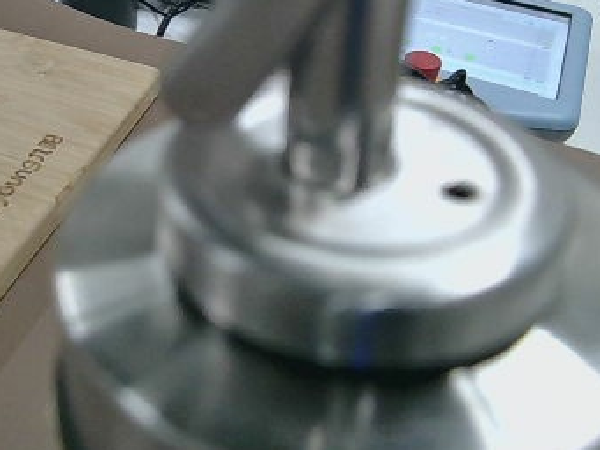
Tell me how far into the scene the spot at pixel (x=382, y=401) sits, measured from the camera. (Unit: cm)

12.6

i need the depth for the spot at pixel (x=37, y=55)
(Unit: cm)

45.2

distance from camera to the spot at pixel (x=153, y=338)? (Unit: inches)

5.2

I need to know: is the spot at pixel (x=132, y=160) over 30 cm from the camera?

No.

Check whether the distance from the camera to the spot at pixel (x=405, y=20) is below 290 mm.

Yes.

